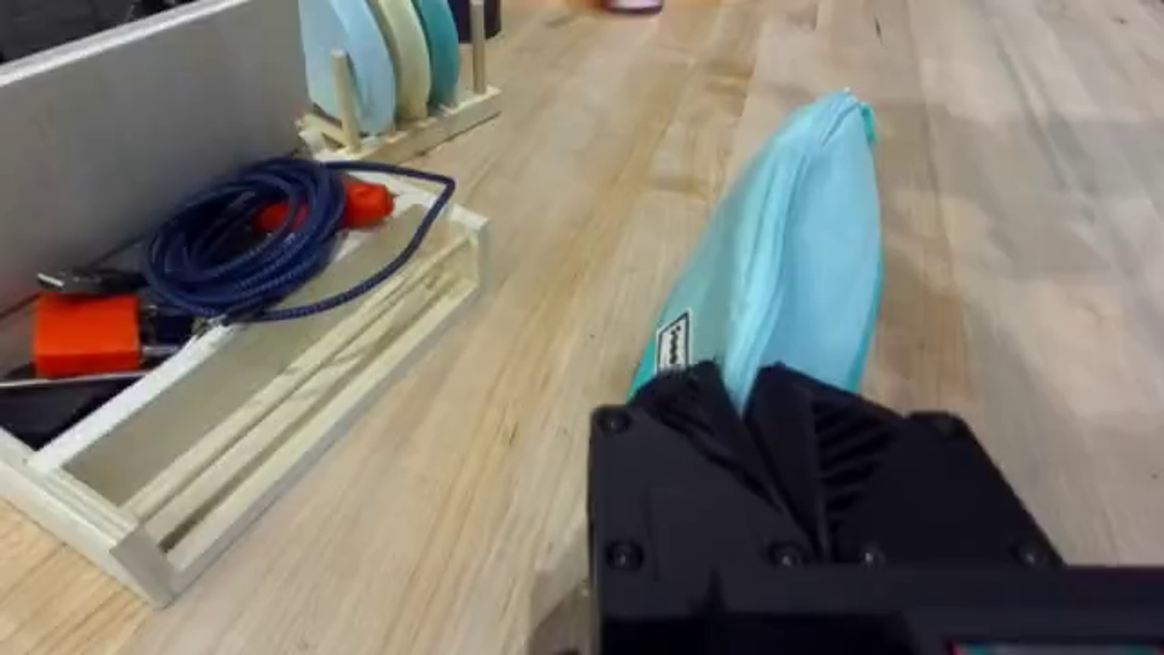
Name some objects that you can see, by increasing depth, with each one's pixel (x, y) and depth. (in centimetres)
orange plastic object: [71, 335], 22.3 cm
white wooden box: [153, 484], 22.6 cm
dark blue coiled rope: [204, 261], 26.9 cm
orange plastic object: [368, 204], 27.2 cm
light blue plate: [326, 26], 32.7 cm
wooden dish rack: [328, 137], 38.7 cm
light blue plate: [442, 91], 38.9 cm

